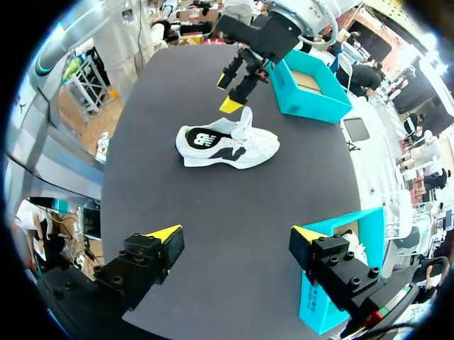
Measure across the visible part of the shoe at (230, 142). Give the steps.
Physical span ~ 24.5 cm
Edges: (183, 157), (268, 131)
Span in pixels = sqrt((268 - 183)**2 + (157 - 131)**2) = 89 px
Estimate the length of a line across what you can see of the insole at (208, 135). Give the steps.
Physical span ~ 4.8 cm
Edges: (208, 129), (208, 148)
Span in pixels = 148 - 129 = 19 px
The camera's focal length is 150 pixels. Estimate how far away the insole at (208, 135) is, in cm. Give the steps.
Depth = focal length * physical span / span in pixels = 150 * 4.8 / 19 = 37.9 cm
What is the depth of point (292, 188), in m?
0.441
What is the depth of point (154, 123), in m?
0.439
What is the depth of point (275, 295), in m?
0.334
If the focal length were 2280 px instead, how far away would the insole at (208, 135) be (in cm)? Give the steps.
Depth = focal length * physical span / span in pixels = 2280 * 4.8 / 19 = 576.0 cm
